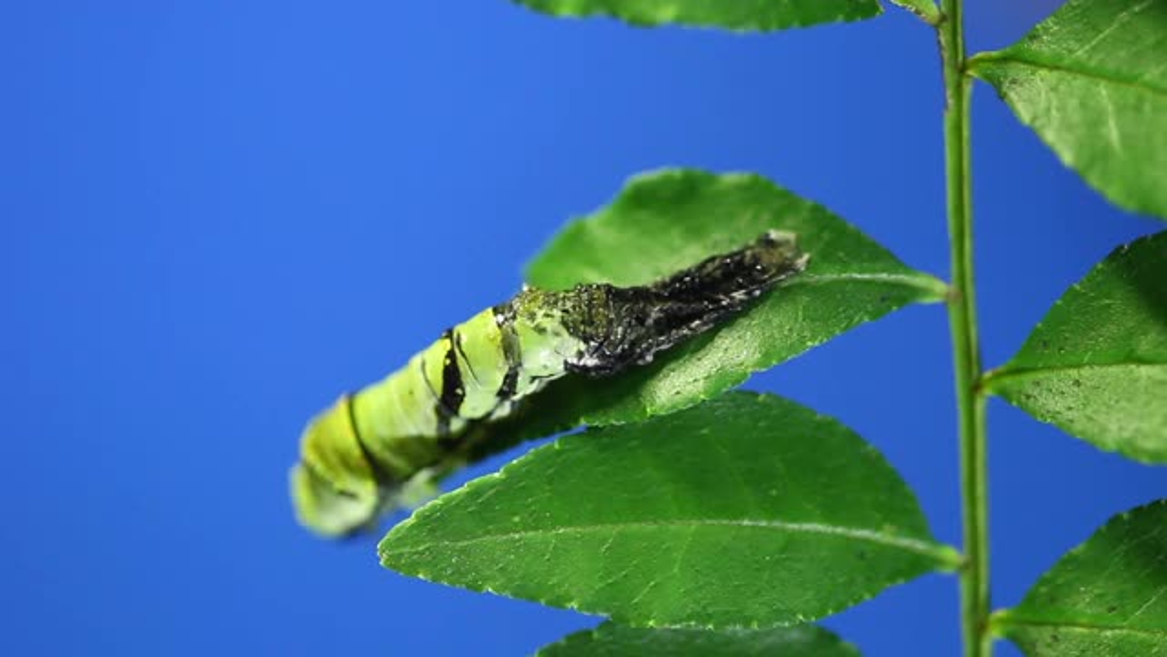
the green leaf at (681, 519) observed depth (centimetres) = 17.1
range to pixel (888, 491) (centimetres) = 17.3
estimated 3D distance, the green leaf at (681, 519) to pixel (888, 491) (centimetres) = 1.4
